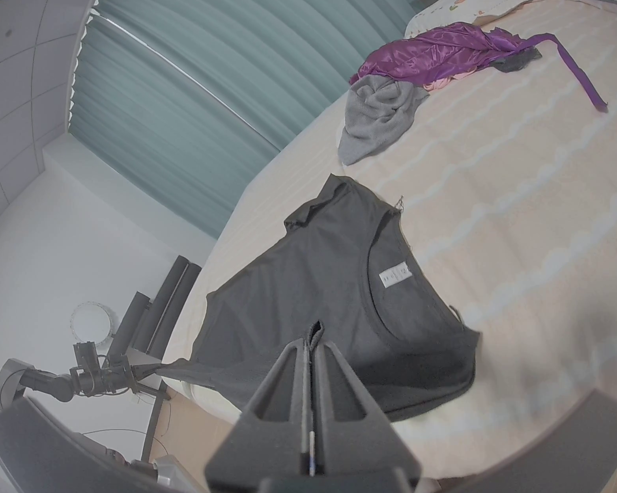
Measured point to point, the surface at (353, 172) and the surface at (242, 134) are 1.588 metres apart.
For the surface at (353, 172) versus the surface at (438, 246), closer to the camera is the surface at (438, 246).
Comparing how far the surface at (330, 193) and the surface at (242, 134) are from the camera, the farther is the surface at (242, 134).
